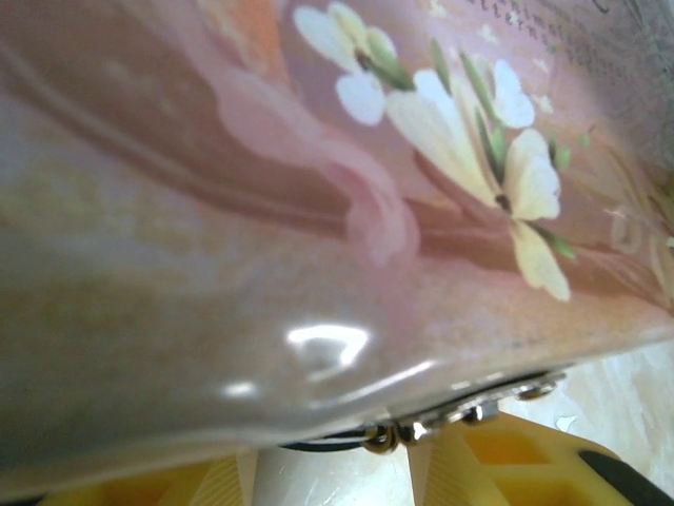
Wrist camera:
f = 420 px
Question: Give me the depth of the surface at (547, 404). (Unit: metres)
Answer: Around 0.173 meters.

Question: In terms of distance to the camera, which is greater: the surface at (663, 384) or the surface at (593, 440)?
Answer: The surface at (663, 384) lies farther out.

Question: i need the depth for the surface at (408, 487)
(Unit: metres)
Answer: That's 0.124 meters.

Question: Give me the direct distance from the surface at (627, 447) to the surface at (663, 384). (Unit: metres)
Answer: My estimate is 0.068 meters.

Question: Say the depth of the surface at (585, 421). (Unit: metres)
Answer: Roughly 0.184 meters.

